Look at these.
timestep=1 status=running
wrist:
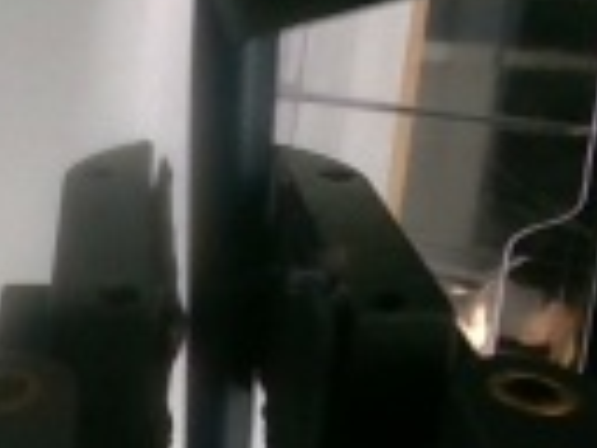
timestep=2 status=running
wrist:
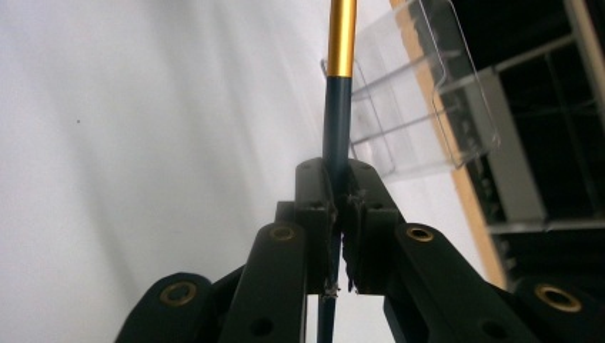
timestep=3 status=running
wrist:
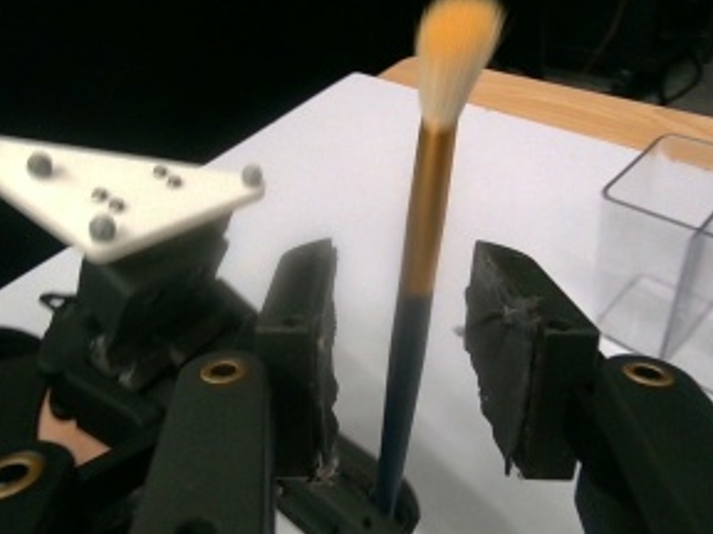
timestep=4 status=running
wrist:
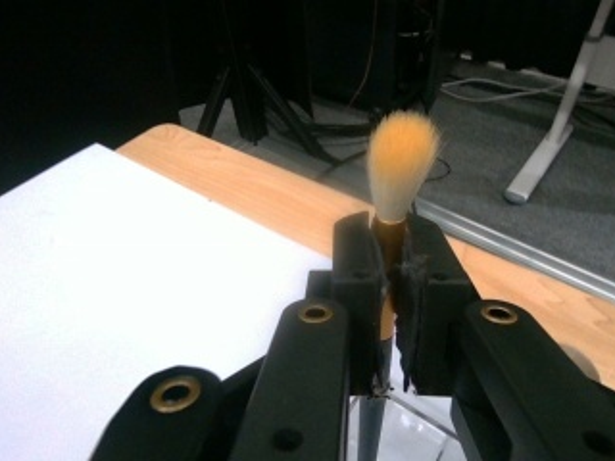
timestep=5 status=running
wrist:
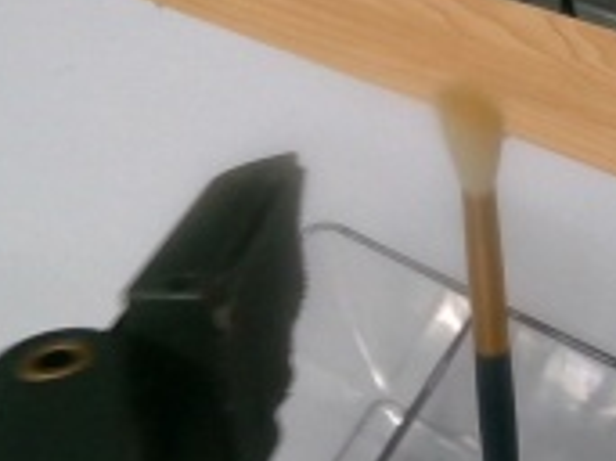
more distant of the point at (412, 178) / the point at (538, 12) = point at (538, 12)
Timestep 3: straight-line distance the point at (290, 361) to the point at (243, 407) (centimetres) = 1.2
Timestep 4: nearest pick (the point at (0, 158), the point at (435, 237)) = point at (435, 237)
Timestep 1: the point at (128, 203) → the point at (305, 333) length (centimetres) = 2.2
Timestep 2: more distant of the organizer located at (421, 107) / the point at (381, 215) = organizer located at (421, 107)
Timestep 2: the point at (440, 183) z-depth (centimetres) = 38.3
